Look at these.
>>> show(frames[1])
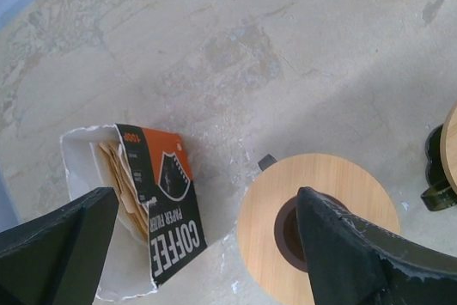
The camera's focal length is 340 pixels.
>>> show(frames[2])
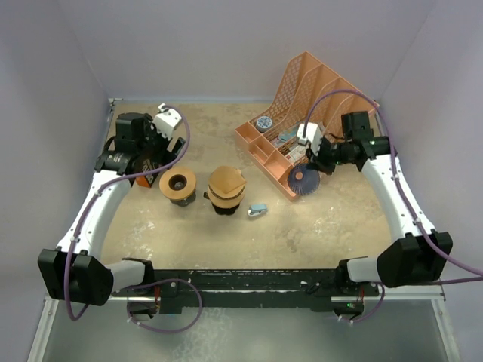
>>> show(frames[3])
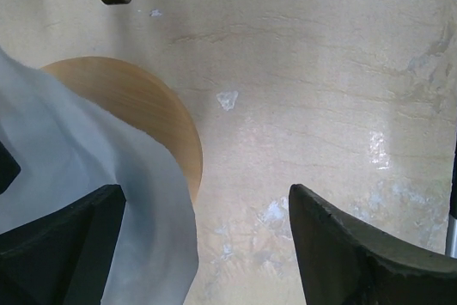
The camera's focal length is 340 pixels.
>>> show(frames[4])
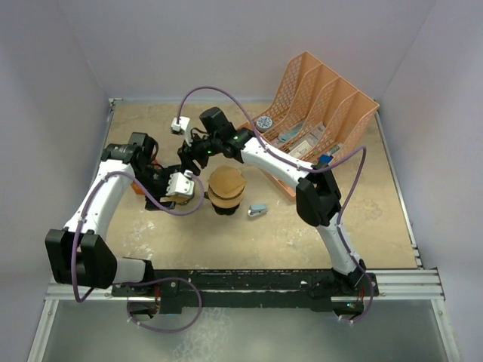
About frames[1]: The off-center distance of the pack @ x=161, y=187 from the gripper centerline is 45 millimeters left.
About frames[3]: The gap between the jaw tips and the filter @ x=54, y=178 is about 62 millimeters.
